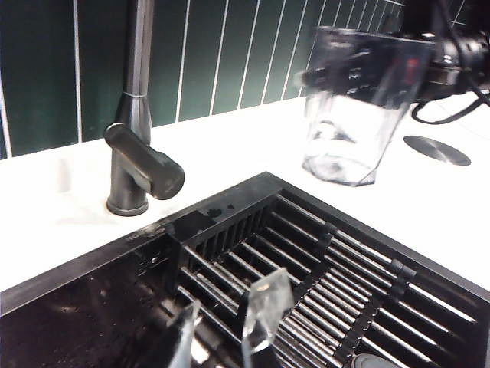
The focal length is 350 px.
<question>Would a 410 millimetres advance of the TCP along its approach vector fall short of the faucet near <142, 170>?</question>
<answer>Nope.</answer>
<question>In the left-right direction, how far is the faucet near <142, 170> from the fingers? In mm, please. Roughly is fine. Write numbers in words.</question>
<answer>Left ninety-four millimetres.</answer>
